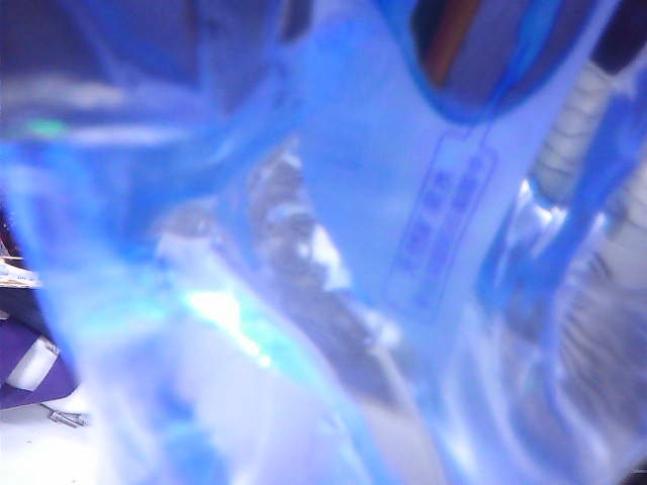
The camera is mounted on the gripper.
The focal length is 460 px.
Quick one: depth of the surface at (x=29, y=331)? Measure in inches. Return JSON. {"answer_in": 17.4}
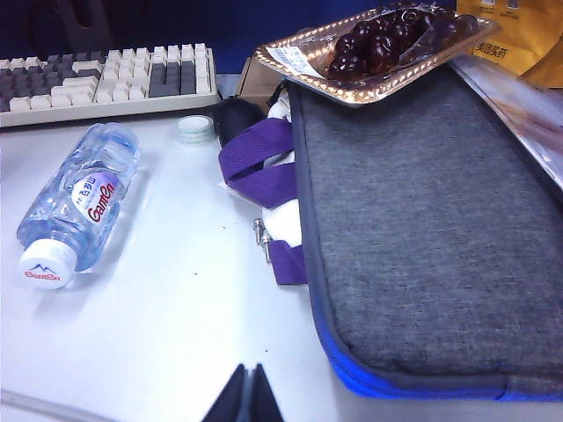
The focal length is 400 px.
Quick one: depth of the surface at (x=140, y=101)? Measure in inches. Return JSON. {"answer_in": 19.5}
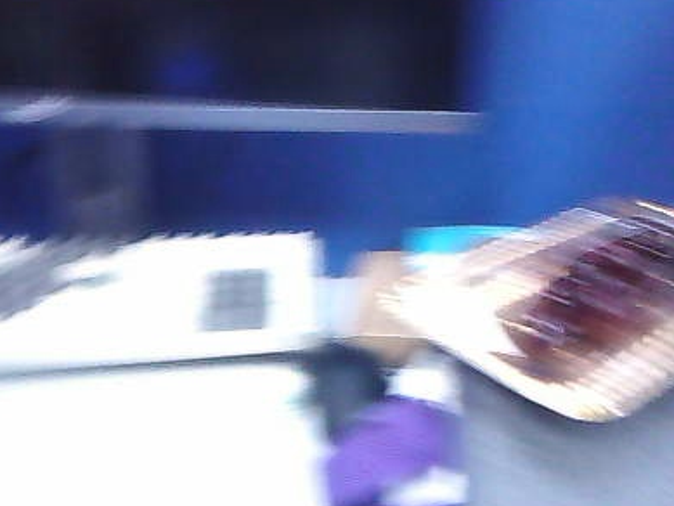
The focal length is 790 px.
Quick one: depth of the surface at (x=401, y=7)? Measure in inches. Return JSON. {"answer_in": 21.5}
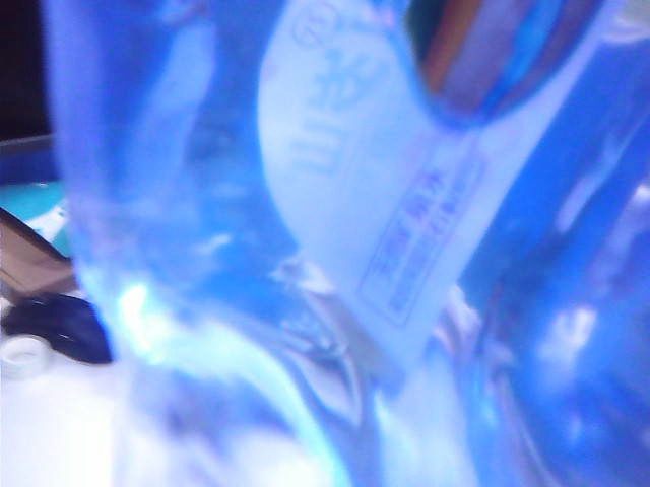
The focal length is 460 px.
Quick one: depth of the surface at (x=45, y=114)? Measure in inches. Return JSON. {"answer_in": 19.0}
